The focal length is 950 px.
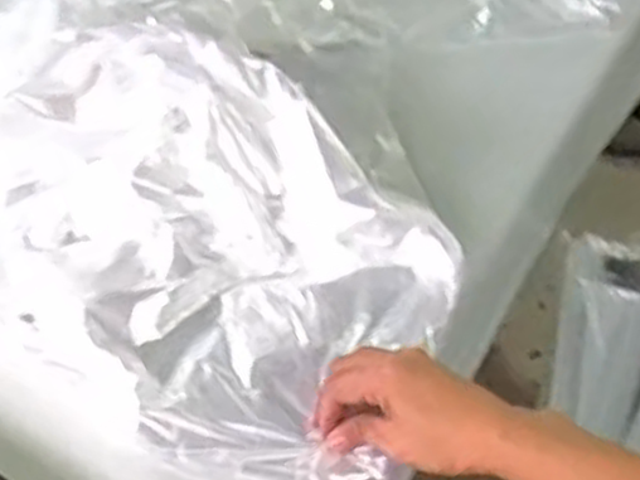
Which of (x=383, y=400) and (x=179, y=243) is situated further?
(x=179, y=243)

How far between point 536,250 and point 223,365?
44.2 cm

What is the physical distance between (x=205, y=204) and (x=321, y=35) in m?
0.24

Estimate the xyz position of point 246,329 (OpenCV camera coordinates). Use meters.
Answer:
(-0.050, 0.060, 0.632)

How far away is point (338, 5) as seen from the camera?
0.88m

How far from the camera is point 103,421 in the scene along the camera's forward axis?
0.58 m

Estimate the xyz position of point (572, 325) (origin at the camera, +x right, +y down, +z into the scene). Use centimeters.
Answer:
(23.9, 8.2, 94.1)

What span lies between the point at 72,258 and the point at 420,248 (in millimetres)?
242

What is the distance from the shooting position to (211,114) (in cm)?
66.5

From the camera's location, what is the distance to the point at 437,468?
1.775 feet

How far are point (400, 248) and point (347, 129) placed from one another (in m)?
0.14

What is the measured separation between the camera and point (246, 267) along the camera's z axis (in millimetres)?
664

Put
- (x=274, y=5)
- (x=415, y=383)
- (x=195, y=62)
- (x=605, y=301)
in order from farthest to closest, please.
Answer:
(x=605, y=301) > (x=274, y=5) > (x=195, y=62) > (x=415, y=383)

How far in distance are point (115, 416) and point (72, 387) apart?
0.04 metres

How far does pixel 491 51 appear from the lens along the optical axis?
0.87m

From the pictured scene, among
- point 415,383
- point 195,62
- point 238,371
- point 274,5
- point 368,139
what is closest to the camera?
point 415,383

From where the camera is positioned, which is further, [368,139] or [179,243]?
[368,139]

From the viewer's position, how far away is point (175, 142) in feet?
2.20

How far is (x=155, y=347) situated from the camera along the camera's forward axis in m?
0.62

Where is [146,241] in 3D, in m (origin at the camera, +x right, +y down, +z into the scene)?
(-0.121, 0.001, 0.652)

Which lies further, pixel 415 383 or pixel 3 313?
pixel 3 313

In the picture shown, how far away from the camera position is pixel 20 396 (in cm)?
59.3

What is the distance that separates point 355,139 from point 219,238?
0.16 m
